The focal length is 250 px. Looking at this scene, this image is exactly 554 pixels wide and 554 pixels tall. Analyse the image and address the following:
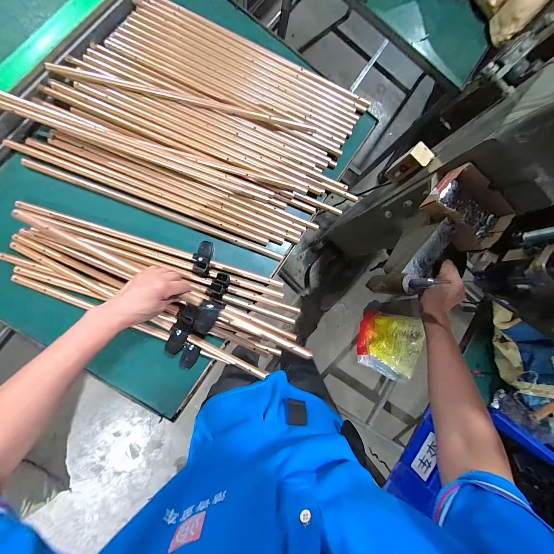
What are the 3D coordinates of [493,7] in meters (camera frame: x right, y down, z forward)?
(0.630, -0.784, 0.728)

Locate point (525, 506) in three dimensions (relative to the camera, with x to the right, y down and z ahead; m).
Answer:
(0.247, 0.228, 0.249)

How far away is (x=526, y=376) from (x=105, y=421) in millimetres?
1615

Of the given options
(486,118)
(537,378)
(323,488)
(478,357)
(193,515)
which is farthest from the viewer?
(478,357)

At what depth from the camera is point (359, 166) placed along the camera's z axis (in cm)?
148.7

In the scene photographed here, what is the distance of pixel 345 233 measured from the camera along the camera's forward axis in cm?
112.2

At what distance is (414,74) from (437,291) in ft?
5.31

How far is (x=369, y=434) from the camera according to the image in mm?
1235

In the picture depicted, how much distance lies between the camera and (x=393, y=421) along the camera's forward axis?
1321mm

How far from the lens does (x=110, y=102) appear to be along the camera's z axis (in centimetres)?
55.0

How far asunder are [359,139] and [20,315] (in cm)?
89.6

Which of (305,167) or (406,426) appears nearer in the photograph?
(305,167)

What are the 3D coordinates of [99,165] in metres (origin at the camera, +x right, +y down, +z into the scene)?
(-0.400, -0.250, 0.562)

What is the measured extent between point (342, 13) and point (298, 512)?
6.837ft

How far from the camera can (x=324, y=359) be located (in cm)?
136.4

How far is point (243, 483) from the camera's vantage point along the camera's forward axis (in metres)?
0.24

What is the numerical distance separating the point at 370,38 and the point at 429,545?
6.088ft

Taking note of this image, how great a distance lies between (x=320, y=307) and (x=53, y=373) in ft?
3.67

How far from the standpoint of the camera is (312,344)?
136.0 cm

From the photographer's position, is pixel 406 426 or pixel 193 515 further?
pixel 406 426

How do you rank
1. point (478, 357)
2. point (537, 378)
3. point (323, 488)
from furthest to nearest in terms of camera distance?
point (478, 357)
point (537, 378)
point (323, 488)

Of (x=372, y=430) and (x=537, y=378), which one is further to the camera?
(x=372, y=430)

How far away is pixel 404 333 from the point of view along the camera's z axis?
4.231ft
